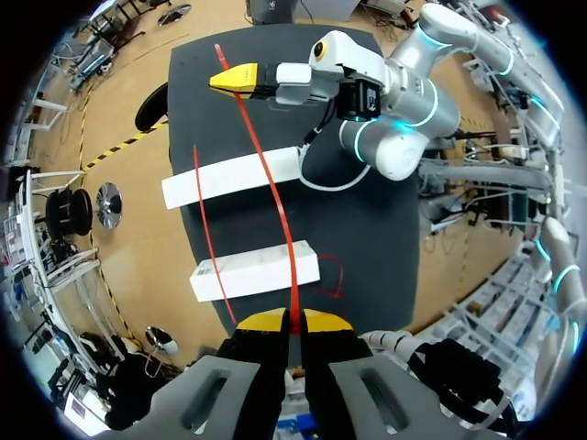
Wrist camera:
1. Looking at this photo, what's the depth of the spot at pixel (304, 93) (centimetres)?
16
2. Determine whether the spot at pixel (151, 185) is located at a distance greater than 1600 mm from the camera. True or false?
False
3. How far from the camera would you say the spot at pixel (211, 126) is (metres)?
0.40
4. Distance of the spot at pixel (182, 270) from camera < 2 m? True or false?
True
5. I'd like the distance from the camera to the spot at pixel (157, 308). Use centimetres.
122
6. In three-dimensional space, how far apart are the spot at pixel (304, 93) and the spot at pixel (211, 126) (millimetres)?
351
